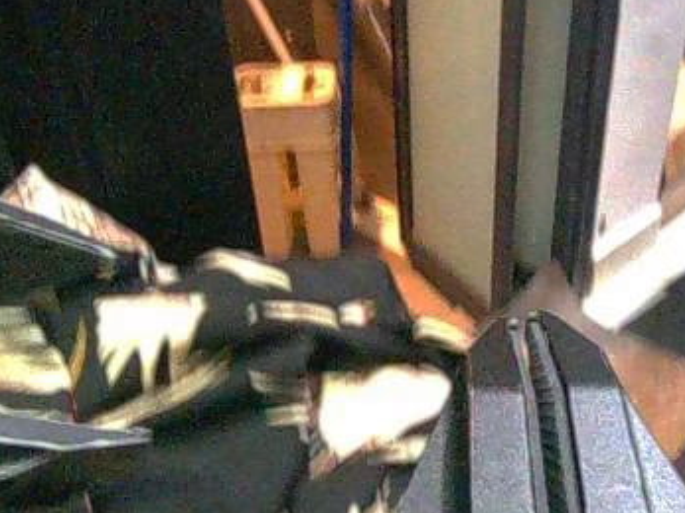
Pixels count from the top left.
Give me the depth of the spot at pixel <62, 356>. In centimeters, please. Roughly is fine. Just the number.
34
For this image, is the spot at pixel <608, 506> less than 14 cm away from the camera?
yes
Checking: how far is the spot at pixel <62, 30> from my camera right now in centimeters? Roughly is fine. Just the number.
41
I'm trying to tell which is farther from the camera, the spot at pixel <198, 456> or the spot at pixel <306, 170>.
spot at pixel <306, 170>
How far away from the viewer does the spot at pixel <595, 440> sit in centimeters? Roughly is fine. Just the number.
8
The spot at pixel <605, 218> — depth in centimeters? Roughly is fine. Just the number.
113
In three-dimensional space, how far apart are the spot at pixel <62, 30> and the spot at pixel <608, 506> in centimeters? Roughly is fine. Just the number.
40
